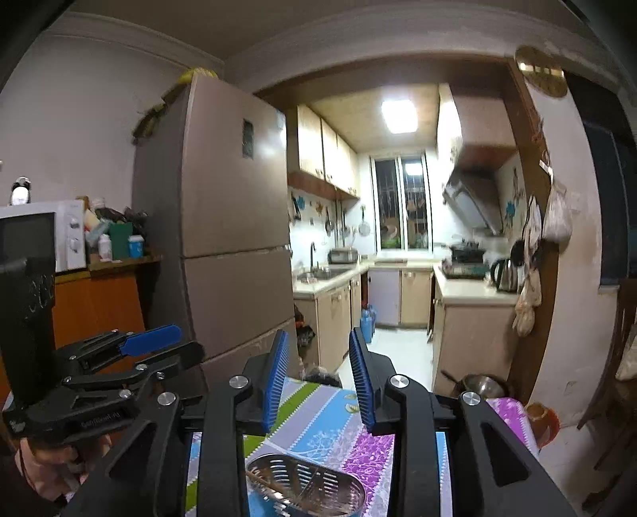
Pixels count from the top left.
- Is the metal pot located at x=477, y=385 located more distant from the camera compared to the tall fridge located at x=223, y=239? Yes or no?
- yes
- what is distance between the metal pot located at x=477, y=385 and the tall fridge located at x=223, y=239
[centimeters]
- approx. 150.8 centimeters
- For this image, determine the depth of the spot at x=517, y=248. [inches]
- approx. 36.1 inches
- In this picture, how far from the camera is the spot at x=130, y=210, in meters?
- approx. 0.744 meters
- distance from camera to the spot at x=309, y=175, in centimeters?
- approx. 192.0 centimeters
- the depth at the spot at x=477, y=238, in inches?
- approx. 83.7 inches
